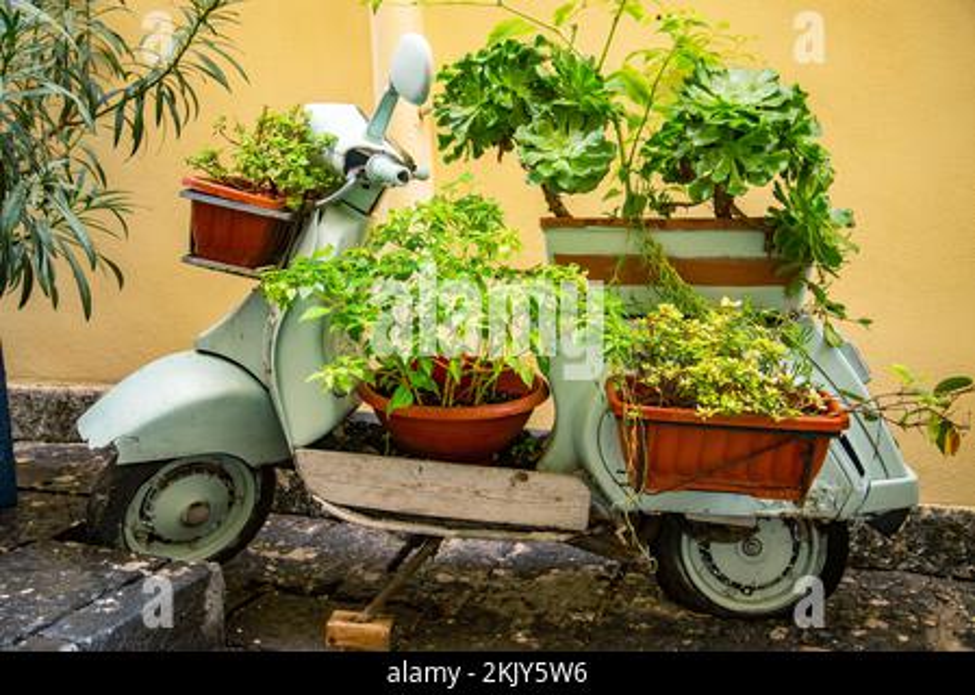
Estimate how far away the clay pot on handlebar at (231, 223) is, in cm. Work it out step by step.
Endpoints: (181, 193), (295, 225)
True span ≈ 31.6 cm
Span in pixels = √((295 - 181)² + (225 - 193)²) = 118 px
Focal length ≈ 1040 px
Depth = focal length · true span / span in pixels = 1040 · 31.6 / 118 = 278.5 cm
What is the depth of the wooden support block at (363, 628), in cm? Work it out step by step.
Endpoints: (324, 629), (393, 632)
True span ≈ 17.3 cm
Span in pixels = √((393 - 324)² + (632 - 629)²) = 69 px
Depth = focal length · true span / span in pixels = 1040 · 17.3 / 69 = 260.8 cm
